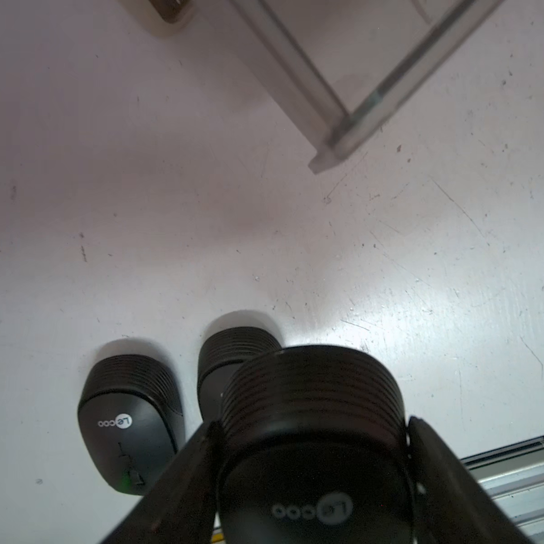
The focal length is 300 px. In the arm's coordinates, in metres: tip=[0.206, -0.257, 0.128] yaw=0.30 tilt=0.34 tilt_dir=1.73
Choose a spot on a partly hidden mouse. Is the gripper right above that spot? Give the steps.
Partly hidden mouse: pixel (234, 352)
Where the gripper would land: (311, 439)
Error right in the picture ≈ -0.044 m
Error up in the picture ≈ -0.011 m (as if seen from straight overhead; perspective puts the point's pixel above the landing spot)
Picture right, in the arm's axes = (cos(yaw), sin(yaw)) = (cos(0.30), sin(0.30)) = (0.955, 0.296)
Picture up, in the arm's axes = (-sin(yaw), cos(yaw)) = (-0.296, 0.955)
Move = error right · picture right + error up · picture up = -0.044 · (0.955, 0.296) + (-0.011) · (-0.296, 0.955) = (-0.039, -0.024) m
Target = tip + move = (0.206, -0.257) + (-0.039, -0.024) = (0.167, -0.281) m
Length of the move = √((-0.039)² + (-0.024)²) = 0.046 m
Lined up (within 0.02 m)? 0.046 ≥ 0.02, so no
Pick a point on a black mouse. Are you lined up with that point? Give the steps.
Black mouse: pixel (313, 470)
Where the gripper would land: (311, 439)
Error right in the picture ≈ -0.001 m
Error up in the picture ≈ 0.003 m
Picture right, in the arm's axes = (cos(yaw), sin(yaw)) = (cos(0.30), sin(0.30)) = (0.955, 0.296)
Picture up, in the arm's axes = (-sin(yaw), cos(yaw)) = (-0.296, 0.955)
Move = error right · picture right + error up · picture up = -0.001 · (0.955, 0.296) + 0.003 · (-0.296, 0.955) = (-0.002, 0.003) m
Target = tip + move = (0.206, -0.257) + (-0.002, 0.003) = (0.204, -0.254) m
Length of the move = √((-0.002)² + 0.003²) = 0.004 m
Lined up (within 0.02 m)? 0.004 < 0.02, so yes
